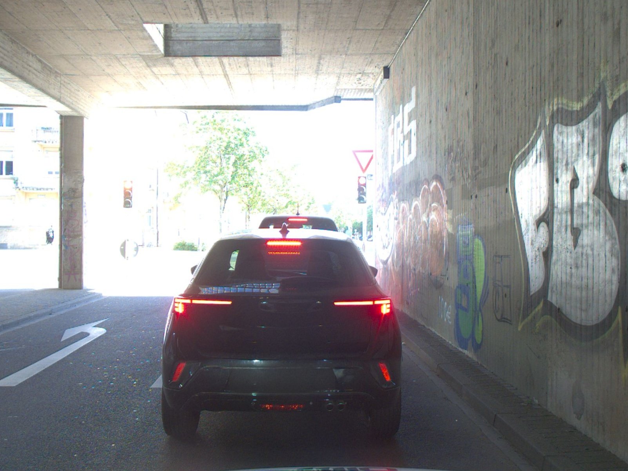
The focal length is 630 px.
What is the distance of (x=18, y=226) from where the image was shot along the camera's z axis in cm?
4691

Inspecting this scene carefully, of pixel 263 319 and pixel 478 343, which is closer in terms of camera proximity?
pixel 263 319

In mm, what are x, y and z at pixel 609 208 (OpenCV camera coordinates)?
(2052, -177, 4402)

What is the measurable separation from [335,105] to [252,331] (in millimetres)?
13171

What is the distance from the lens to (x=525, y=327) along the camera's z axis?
599cm

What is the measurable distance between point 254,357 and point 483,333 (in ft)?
12.4

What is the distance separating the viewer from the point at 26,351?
8033 mm

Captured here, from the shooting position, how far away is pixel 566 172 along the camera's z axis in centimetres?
512

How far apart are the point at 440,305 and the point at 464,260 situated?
1336 mm

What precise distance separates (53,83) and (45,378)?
27.8 feet

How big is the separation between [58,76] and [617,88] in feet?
39.7

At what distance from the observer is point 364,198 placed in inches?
767

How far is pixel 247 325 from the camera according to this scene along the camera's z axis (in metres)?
4.28

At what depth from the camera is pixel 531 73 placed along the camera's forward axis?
226 inches

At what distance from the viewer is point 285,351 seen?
4362 millimetres

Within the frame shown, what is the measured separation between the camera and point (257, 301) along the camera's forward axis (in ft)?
14.0

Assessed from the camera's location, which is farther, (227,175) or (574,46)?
(227,175)

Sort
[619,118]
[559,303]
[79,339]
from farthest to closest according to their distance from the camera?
[79,339]
[559,303]
[619,118]

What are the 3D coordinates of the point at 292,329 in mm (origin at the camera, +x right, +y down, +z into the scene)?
(-149, 606, 4316)

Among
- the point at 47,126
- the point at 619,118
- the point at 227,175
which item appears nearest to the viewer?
the point at 619,118

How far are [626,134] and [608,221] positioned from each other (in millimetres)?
598

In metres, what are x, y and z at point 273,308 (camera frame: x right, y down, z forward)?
(-0.27, 0.47, 4.24)
